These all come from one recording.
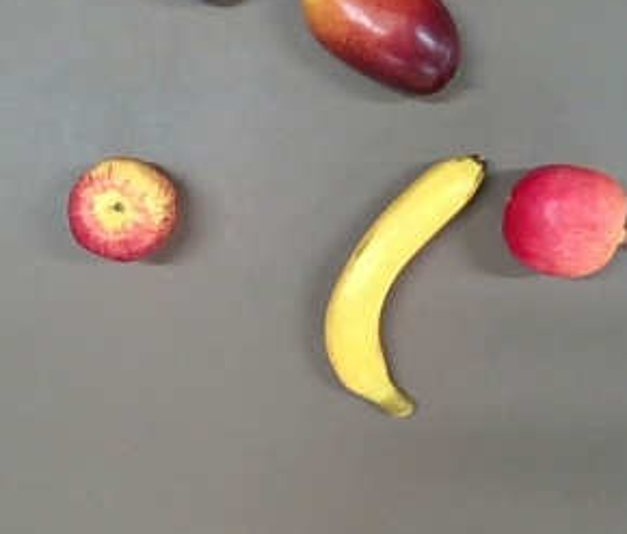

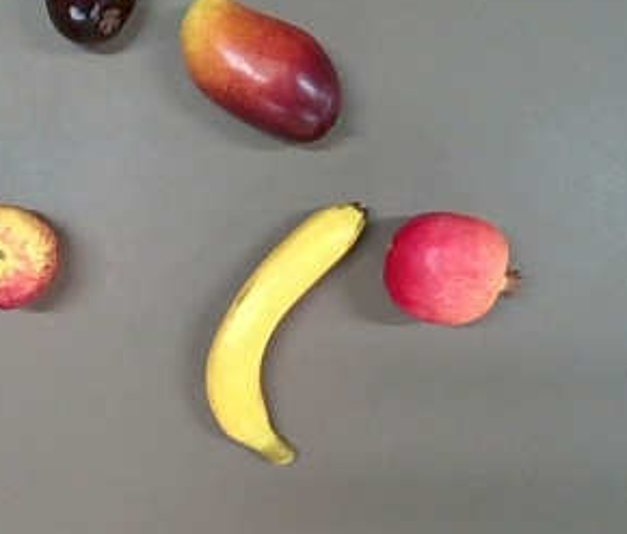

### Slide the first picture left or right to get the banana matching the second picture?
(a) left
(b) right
(a)

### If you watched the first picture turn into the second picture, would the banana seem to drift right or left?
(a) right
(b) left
(b)

